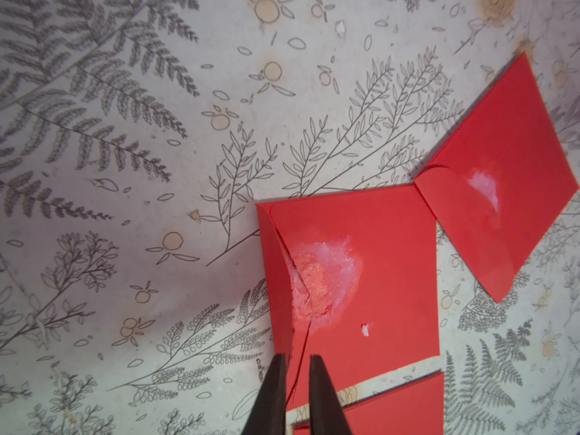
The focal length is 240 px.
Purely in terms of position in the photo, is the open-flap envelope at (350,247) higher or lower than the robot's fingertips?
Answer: higher
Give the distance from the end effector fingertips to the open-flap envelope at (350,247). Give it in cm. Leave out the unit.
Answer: 6.2
